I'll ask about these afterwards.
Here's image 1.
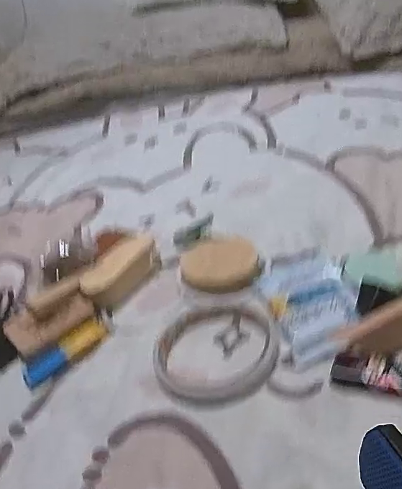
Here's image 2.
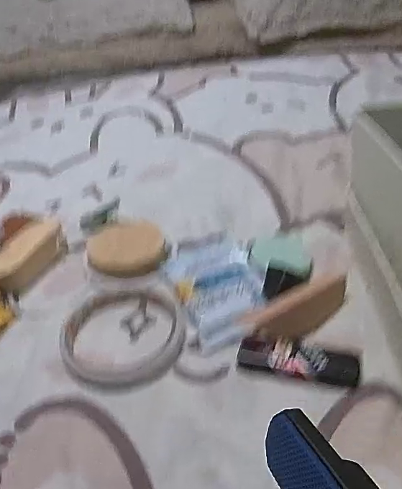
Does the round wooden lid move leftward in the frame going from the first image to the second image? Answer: yes
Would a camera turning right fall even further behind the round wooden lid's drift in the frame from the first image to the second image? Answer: yes
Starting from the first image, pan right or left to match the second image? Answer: right
